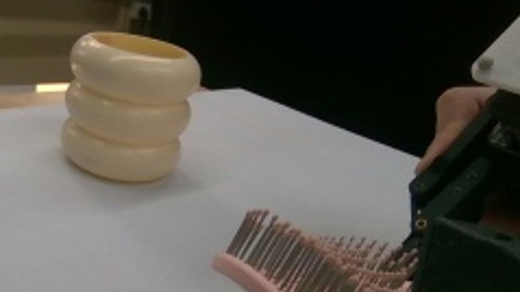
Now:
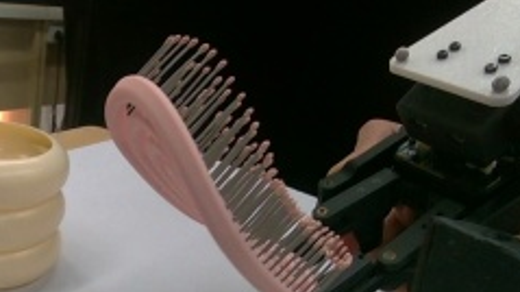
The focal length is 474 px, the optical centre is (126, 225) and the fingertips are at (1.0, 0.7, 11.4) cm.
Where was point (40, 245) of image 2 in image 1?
[163, 146]
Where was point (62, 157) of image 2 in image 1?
[195, 66]
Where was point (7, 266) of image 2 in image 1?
[133, 161]
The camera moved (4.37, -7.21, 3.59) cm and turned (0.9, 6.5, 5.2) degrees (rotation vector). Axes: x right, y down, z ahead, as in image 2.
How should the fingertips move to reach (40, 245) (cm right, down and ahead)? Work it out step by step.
Match in image 1: (163, 146)
Lens distortion: small
Corrected for the turn = (163, 146) rotated by (-0.9, -6.5, -5.2) degrees = (102, 153)
Disparity in y = 153 - 245 = -92 px
Pixels from centre = 153 - 225 = -72 px
Depth = (focal length · move down - pixels from centre · move ahead) / disparity = (474 · (-7.21) - (-72) · 3.59) / (-92) = (-3417.54 - (-258.48)) / (-92) = -3159.06 / (-92) = 34.3 cm
Right of the camera = (x - centre x) · depth / focal length = (40 - 126) · 34.3 / 474 = -6.2 cm
Down from the camera = (y - centre y) · depth / focal length = (245 - 225) · 34.3 / 474 = 1.4 cm
Offset = (right, down, depth) - fingertips = (-6.2, 1.4, 34.3) - (1.0, 0.7, 11.4) = (-7.2, 0.7, 22.9) cm
Would closing now pinch that exact spot? no
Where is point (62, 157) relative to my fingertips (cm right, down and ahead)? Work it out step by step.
Match in image 1: (195, 66)
Lens distortion: small
Corrected for the turn = (195, 66) rotated by (-0.9, -6.5, -5.2) degrees = (127, 72)
Disparity in y = 72 - 157 = -85 px
Pixels from centre = 72 - 225 = -153 px
Depth = (focal length · move down - pixels from centre · move ahead) / disparity = (474 · (-7.21) - (-153) · 3.59) / (-85) = (-3417.54 - (-549.27)) / (-85) = -2868.27 / (-85) = 33.7 cm
Right of the camera = (x - centre x) · depth / focal length = (62 - 126) · 33.7 / 474 = -4.6 cm
Down from the camera = (y - centre y) · depth / focal length = (157 - 225) · 33.7 / 474 = -4.8 cm
Offset = (right, down, depth) - fingertips = (-4.6, -4.8, 33.7) - (1.0, 0.7, 11.4) = (-5.6, -5.5, 22.3) cm
Would closing now pinch that exact spot? no
